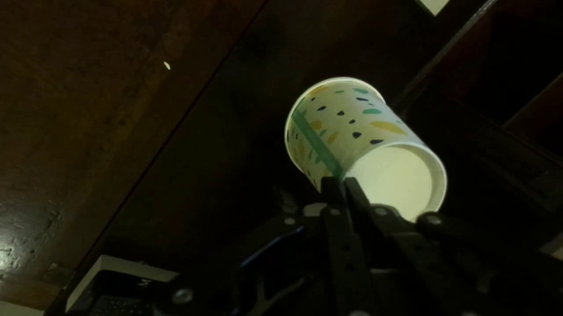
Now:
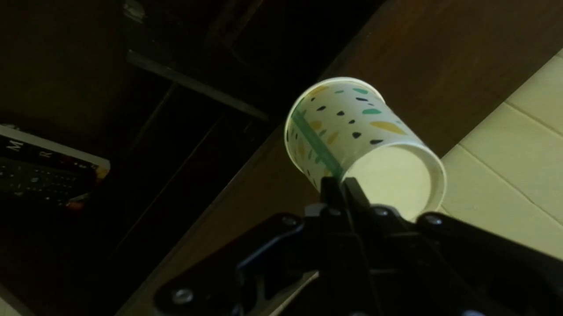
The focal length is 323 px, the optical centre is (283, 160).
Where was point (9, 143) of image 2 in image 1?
[141, 281]
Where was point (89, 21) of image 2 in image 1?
[222, 179]
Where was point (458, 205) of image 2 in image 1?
out of view
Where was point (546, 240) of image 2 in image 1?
out of view
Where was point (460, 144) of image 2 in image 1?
out of view
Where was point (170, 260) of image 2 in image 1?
out of view
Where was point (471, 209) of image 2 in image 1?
out of view
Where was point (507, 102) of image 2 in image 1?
out of view
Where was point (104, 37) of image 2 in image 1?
[231, 190]
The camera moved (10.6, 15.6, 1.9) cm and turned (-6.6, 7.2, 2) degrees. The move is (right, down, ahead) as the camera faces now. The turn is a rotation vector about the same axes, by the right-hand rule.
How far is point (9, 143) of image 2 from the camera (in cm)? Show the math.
Same point in image 1: (141, 281)
Lens distortion: small
With the camera's turn undone = (141, 281) rotated by (6.6, -7.2, -2) degrees = (100, 252)
Parallax in y = 252 - 143 = 109 px
Pixels from centre = 252 - 160 = 92 px
Depth = (focal length × move down - pixels from centre × move ahead) / parallax = (323 × 15.6 - 92 × 1.9) / 109 = (5038.8 - 174.8) / 109 = 4864 / 109 = 44.6 cm
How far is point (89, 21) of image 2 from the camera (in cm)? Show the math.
Same point in image 1: (222, 179)
Lens distortion: small
With the camera's turn undone = (222, 179) rotated by (6.6, -7.2, -2) degrees = (179, 145)
Parallax in y = 145 - 21 = 124 px
Pixels from centre = 145 - 160 = -15 px
Depth = (focal length × move down - pixels from centre × move ahead) / parallax = (323 × 15.6 - (-15) × 1.9) / 124 = (5038.8 - (-28.5)) / 124 = 5067.3 / 124 = 40.9 cm
